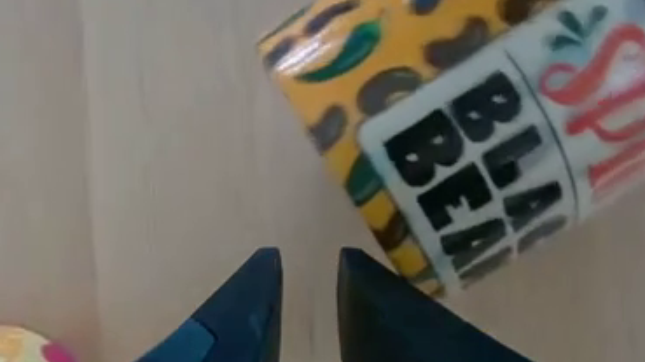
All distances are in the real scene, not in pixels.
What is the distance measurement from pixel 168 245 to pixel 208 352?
0.09m

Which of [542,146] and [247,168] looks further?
[247,168]

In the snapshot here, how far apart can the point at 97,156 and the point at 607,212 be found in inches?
5.11

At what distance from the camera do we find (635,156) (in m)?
0.09

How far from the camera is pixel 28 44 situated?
0.16m

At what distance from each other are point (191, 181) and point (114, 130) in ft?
0.09

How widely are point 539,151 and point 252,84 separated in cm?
8.4

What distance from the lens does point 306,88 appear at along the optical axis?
87mm

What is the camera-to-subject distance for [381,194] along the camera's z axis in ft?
0.28

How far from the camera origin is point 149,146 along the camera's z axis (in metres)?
0.15

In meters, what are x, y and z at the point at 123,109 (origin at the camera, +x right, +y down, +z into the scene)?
(-0.056, -0.020, 0.152)

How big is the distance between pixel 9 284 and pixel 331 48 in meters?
0.12

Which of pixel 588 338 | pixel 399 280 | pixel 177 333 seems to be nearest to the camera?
pixel 177 333

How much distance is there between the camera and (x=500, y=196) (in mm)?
88

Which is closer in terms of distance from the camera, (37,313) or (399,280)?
(399,280)

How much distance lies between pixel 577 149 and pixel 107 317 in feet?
0.39

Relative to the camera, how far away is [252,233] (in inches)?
5.76

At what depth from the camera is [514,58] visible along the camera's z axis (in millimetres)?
83

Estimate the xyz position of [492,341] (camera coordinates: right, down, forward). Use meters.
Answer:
(0.020, 0.019, 0.072)

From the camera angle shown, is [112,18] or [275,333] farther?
[112,18]

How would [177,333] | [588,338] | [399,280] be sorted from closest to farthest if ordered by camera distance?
1. [177,333]
2. [399,280]
3. [588,338]

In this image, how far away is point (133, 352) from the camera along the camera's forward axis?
14.6 centimetres

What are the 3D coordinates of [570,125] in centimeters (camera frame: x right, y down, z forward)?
(3.5, -0.8, 8.5)
